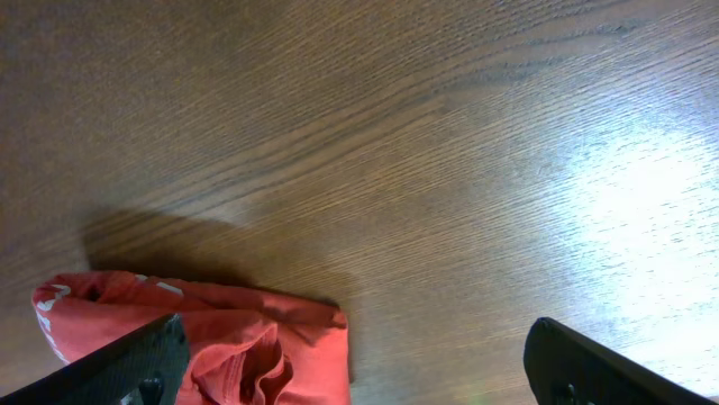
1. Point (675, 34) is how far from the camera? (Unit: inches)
7.0 inches
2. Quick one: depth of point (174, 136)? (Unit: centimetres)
23.8 centimetres
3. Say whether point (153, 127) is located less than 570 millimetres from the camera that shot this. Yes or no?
yes
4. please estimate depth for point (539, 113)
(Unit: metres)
0.203 metres
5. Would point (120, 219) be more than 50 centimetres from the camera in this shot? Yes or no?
no
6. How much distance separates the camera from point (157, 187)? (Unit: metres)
0.258 metres
